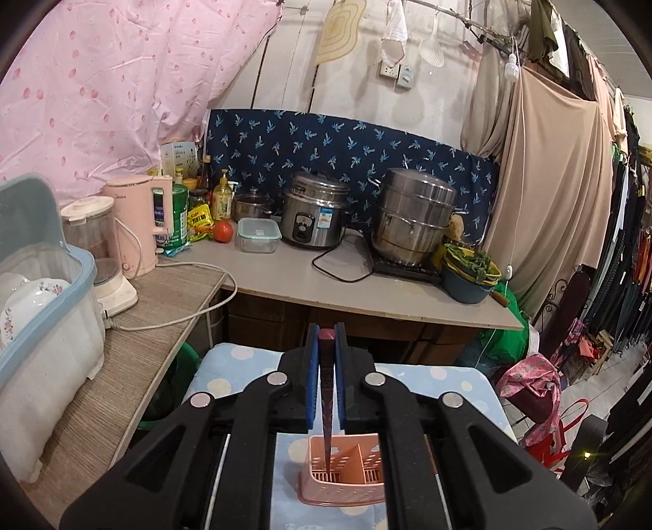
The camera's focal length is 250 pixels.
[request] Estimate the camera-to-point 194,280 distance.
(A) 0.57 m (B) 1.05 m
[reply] (A) 0.57 m
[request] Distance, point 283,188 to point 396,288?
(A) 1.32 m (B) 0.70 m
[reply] (B) 0.70 m
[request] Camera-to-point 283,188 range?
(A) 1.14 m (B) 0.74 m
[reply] (A) 1.14 m
